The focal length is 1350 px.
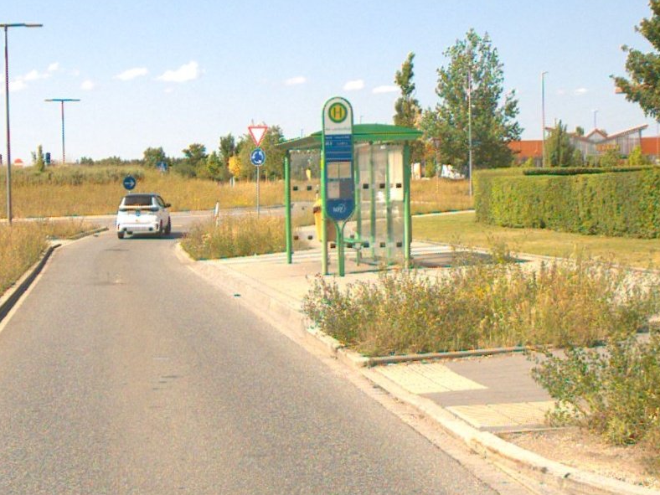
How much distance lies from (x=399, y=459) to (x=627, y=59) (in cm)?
1945

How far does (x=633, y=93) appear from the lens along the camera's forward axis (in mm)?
26550

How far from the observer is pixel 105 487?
7381 mm

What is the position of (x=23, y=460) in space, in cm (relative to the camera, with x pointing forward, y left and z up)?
(812, 186, -123)

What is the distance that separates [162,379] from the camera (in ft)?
39.1

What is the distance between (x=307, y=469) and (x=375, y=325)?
17.9ft

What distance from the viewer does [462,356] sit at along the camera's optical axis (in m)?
12.8

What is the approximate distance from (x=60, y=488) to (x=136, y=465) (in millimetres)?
823

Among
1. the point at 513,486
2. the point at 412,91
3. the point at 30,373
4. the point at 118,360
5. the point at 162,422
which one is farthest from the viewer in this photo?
the point at 412,91

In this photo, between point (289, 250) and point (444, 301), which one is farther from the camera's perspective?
point (289, 250)

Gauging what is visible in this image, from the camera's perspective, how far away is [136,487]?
289 inches

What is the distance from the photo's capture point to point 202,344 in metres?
14.8

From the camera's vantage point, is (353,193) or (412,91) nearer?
(353,193)

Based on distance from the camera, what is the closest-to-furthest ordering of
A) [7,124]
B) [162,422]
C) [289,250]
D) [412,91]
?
[162,422] → [289,250] → [7,124] → [412,91]

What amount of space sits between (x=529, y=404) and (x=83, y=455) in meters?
3.32

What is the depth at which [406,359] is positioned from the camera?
12.7 meters

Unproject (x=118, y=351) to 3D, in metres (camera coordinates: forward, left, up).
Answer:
(14.13, 2.22, -1.04)

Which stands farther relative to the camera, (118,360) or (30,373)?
(118,360)

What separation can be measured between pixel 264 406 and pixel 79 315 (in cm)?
912

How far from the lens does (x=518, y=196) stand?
39.3 m

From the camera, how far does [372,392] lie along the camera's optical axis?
36.4 feet

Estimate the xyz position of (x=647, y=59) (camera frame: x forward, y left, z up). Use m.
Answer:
(26.11, -5.98, 3.40)

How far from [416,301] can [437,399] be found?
10.4 ft
